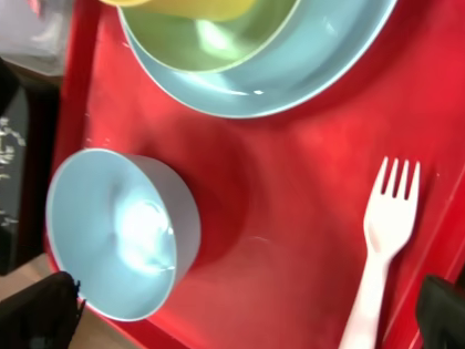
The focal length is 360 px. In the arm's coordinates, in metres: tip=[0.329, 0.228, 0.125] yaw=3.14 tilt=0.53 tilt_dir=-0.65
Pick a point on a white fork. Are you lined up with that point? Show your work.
White fork: at (390, 215)
Going straight down, the gripper lands at: (339, 193)
Offset right in the image ~ 0.028 m
Offset up in the image ~ -0.008 m
Image right, in the arm's axes = (cos(yaw), sin(yaw)) = (cos(3.14), sin(3.14)) = (-1.000, 0.002)
Image up, in the arm's axes = (-sin(yaw), cos(yaw)) = (-0.002, -1.000)
Move = offset right * image right + offset up * image up = 0.028 * (-1.000, 0.002) + (-0.008) * (-0.002, -1.000) = (-0.028, 0.008) m
Goal = tip + move = (0.329, 0.228) + (-0.028, 0.008) = (0.301, 0.236) m
Distance to move = sqrt((-0.028)**2 + 0.008**2) = 0.029 m
Lined up (within 0.02 m)? 0.029 >= 0.02, so no
